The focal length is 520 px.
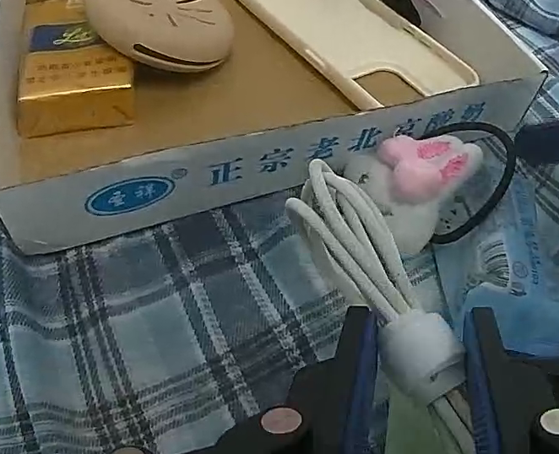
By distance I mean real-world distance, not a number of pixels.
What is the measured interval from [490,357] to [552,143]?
0.405ft

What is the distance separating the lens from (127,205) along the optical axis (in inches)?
6.77

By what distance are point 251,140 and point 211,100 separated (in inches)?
2.82

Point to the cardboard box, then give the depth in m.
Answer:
(252,168), 0.181 m

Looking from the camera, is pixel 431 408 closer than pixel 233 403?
Yes

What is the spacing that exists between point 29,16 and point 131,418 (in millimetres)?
221

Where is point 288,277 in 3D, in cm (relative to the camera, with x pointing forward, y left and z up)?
(18.1, -0.3, -1.7)

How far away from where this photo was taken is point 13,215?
0.153 m

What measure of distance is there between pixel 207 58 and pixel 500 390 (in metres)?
0.188

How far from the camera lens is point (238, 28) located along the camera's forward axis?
26.6cm

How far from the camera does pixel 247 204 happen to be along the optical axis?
199 mm

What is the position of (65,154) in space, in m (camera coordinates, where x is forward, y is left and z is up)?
(0.203, 0.091, 0.028)

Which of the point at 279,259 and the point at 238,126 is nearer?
the point at 279,259

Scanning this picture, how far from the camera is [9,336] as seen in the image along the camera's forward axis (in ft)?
0.483

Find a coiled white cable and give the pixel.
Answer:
(366, 248)

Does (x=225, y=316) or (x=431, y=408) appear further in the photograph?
(x=225, y=316)

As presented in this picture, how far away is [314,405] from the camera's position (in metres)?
0.089

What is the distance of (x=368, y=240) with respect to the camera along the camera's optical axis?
0.125 m

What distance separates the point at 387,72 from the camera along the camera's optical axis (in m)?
0.255
